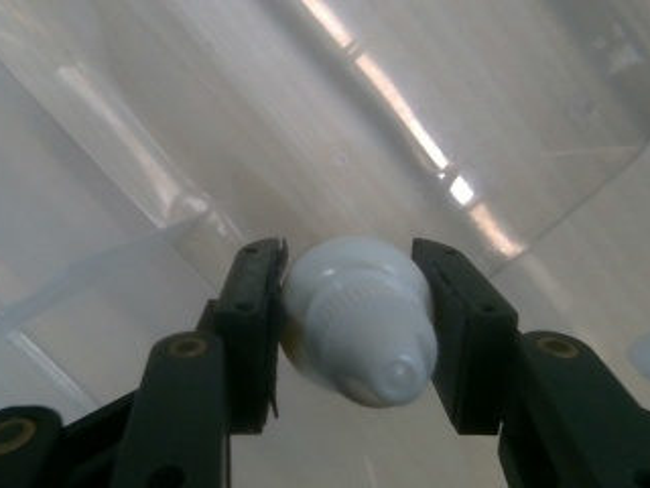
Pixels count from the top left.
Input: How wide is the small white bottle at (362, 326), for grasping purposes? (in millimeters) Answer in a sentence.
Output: Width-wise, the small white bottle at (362, 326) comes in at 27 millimetres.
